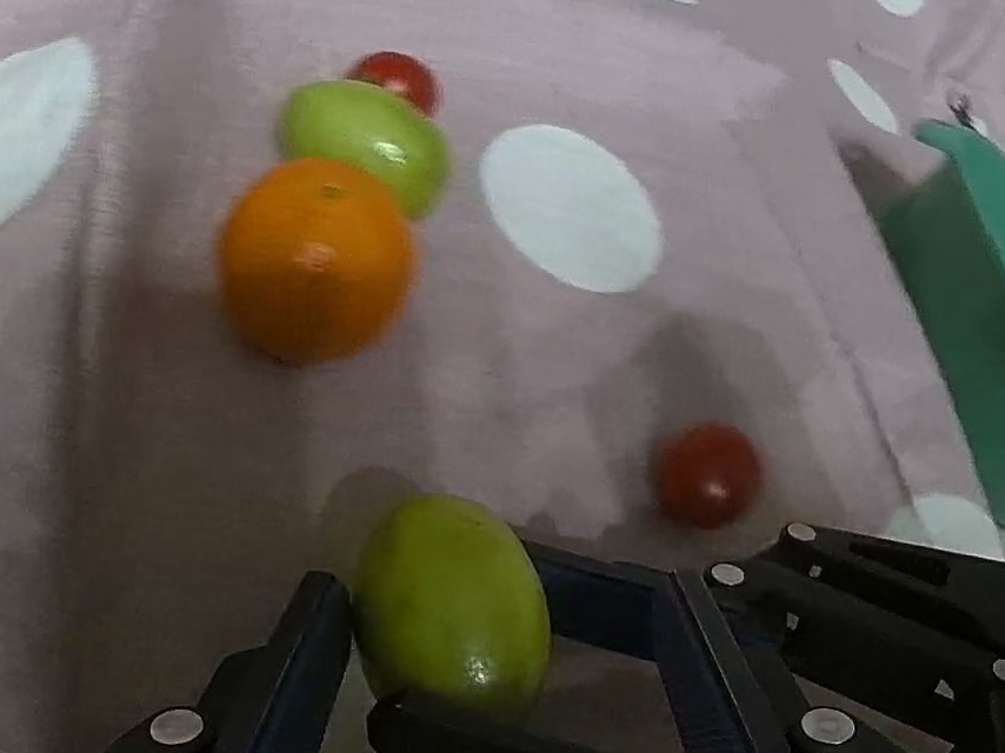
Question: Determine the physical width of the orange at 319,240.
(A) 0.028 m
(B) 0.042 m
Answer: B

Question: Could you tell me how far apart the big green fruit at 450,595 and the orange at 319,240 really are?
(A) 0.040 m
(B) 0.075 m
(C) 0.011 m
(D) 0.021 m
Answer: B

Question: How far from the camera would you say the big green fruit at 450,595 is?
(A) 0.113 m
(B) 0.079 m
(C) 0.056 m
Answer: A

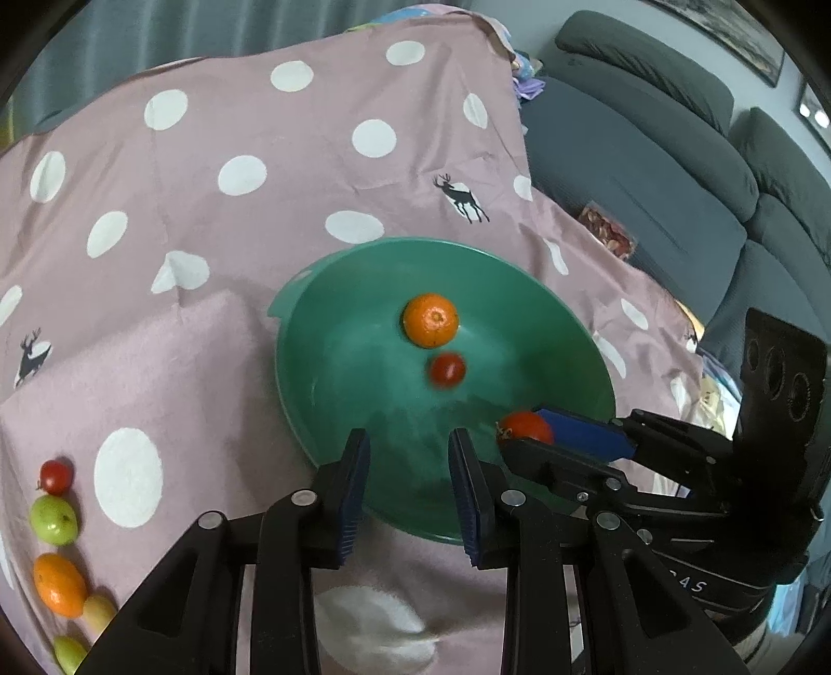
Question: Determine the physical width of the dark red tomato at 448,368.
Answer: 0.028 m.

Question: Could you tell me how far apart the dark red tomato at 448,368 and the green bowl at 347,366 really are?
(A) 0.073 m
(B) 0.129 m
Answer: A

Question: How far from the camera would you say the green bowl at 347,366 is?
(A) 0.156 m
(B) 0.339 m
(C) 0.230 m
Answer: C

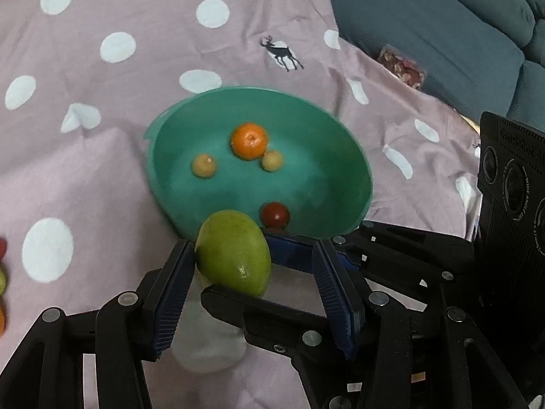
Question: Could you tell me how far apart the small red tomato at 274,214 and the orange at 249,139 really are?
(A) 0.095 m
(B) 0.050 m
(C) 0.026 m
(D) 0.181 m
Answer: A

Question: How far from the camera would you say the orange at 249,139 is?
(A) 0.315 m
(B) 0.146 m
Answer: A

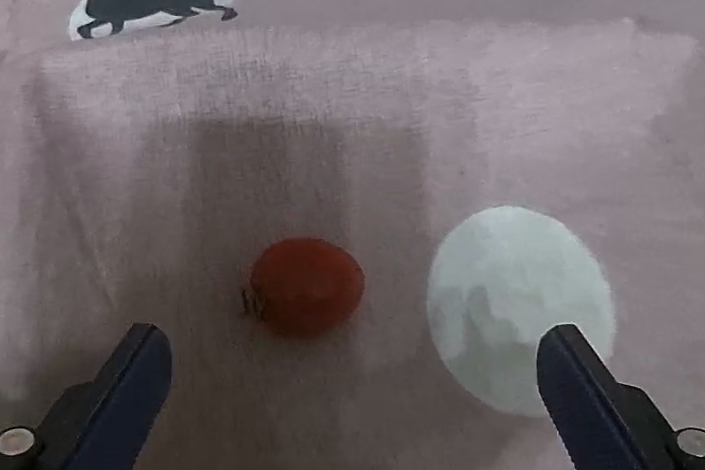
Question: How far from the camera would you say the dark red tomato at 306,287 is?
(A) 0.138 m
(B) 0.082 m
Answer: A

